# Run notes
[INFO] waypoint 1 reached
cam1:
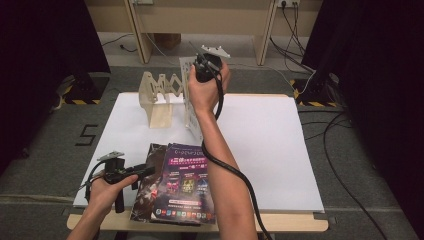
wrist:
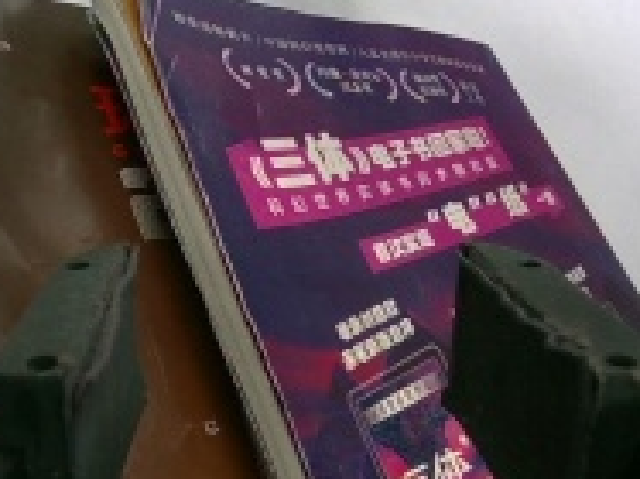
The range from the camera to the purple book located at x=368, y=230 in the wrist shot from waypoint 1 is 209mm.
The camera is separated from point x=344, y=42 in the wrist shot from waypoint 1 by 253mm.
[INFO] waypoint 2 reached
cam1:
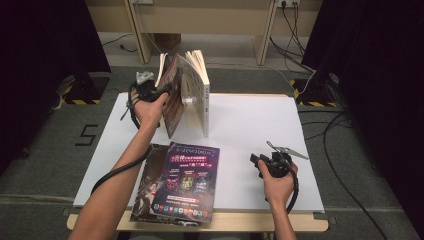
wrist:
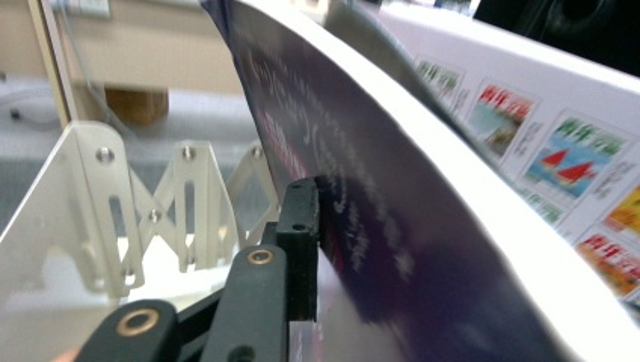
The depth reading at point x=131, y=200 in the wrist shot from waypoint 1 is 189mm.
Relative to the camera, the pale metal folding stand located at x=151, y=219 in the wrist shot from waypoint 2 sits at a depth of 243mm.
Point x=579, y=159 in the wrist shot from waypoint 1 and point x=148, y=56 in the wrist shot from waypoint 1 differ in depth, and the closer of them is point x=148, y=56 in the wrist shot from waypoint 1.
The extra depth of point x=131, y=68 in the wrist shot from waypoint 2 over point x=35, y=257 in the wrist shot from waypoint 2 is 1139mm.
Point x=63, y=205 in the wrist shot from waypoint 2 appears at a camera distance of 169mm.
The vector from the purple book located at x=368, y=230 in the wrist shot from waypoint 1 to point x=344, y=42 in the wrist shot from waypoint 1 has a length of 78mm.
